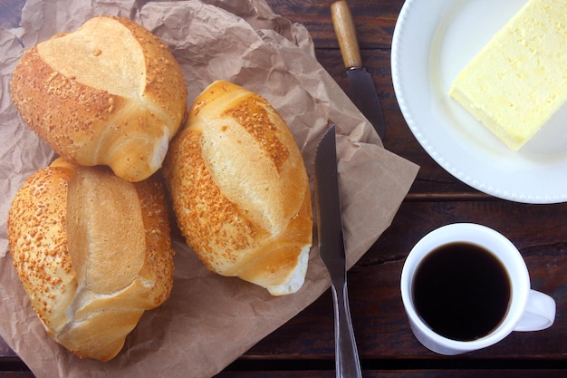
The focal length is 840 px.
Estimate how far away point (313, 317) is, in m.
0.561
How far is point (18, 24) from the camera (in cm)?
57.4
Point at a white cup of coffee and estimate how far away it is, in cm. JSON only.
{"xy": [469, 290], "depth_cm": 52.6}
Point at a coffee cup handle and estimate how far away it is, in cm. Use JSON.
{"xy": [537, 313], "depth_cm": 49.4}
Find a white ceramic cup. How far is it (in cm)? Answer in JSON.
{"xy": [520, 295], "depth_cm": 49.9}
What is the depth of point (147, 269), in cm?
50.2
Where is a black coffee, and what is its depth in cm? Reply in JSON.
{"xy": [461, 291], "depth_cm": 52.6}
